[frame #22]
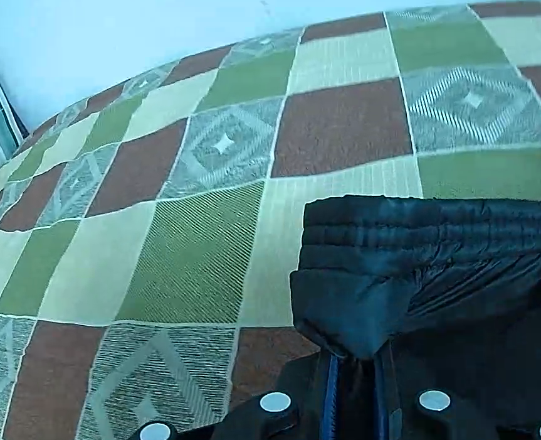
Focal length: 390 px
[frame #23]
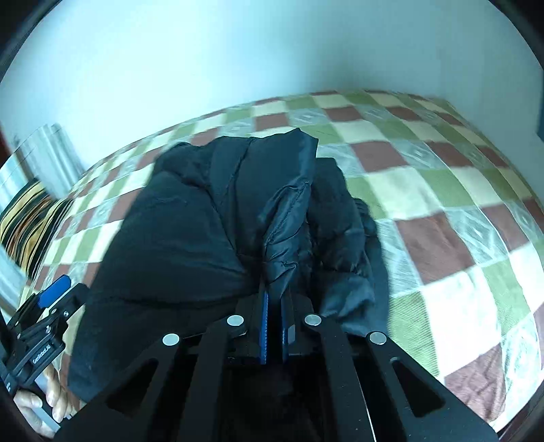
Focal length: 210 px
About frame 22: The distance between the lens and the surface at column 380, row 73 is 30.4 cm.
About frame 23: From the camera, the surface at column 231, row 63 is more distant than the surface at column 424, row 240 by 32.1 cm.
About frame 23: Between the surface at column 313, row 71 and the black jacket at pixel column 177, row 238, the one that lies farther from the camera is the surface at column 313, row 71.
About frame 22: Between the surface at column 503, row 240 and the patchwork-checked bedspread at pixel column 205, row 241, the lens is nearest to the surface at column 503, row 240.
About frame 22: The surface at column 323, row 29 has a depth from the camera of 41.9 cm.
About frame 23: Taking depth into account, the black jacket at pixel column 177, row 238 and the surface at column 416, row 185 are 34.4 cm apart.
